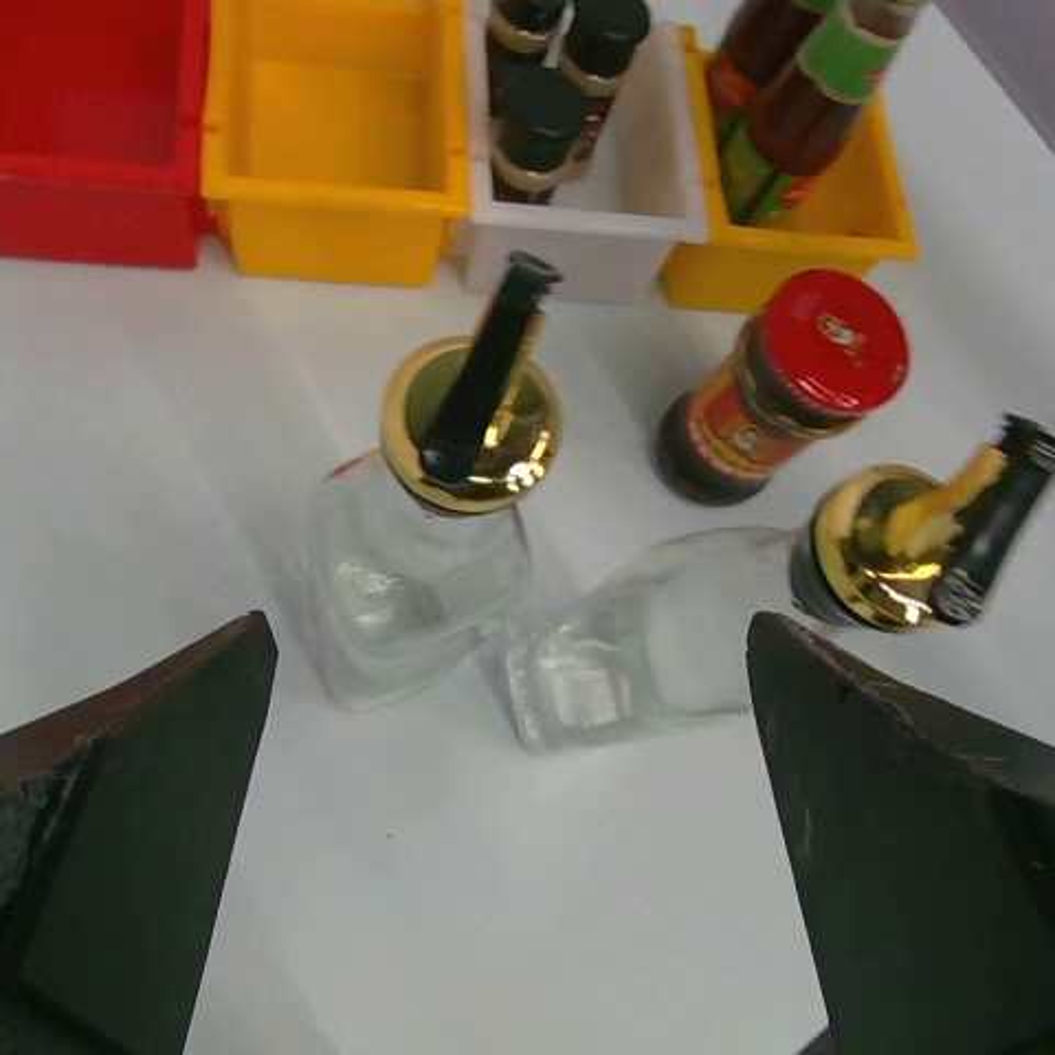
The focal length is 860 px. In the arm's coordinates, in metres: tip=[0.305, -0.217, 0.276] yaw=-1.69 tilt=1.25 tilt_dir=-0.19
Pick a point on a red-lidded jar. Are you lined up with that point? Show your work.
Red-lidded jar: pixel (820, 357)
Going straight down, the gripper lands at: (389, 771)
Gap right in the image ≈ 0.154 m
Gap up in the image ≈ 0.151 m
Image right, in the arm's axes = (cos(yaw), sin(yaw)) = (cos(-1.69), sin(-1.69)) = (-0.119, -0.993)
Image up, in the arm's axes = (-sin(yaw), cos(yaw)) = (0.993, -0.119)
Move = gap right × image right + gap up × image up = 0.154 × (-0.119, -0.993) + 0.151 × (0.993, -0.119) = (0.132, -0.171) m
Goal = tip + move = (0.305, -0.217) + (0.132, -0.171) = (0.437, -0.388) m
Distance to move = √(0.132² + (-0.171)²) = 0.216 m
Lined up (within 0.02 m)? 0.216 ≥ 0.02, so no
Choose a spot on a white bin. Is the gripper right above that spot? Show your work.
White bin: pixel (609, 229)
Going straight down, the gripper lands at: (389, 771)
Gap right in the image ≈ 0.086 m
Gap up in the image ≈ 0.245 m
Image right, in the arm's axes = (cos(yaw), sin(yaw)) = (cos(-1.69), sin(-1.69)) = (-0.119, -0.993)
Image up, in the arm's axes = (-sin(yaw), cos(yaw)) = (0.993, -0.119)
Move = gap right × image right + gap up × image up = 0.086 × (-0.119, -0.993) + 0.245 × (0.993, -0.119) = (0.233, -0.115) m
Goal = tip + move = (0.305, -0.217) + (0.233, -0.115) = (0.538, -0.332) m
Distance to move = √(0.233² + (-0.115)²) = 0.260 m
Lined up (within 0.02 m)? 0.260 ≥ 0.02, so no
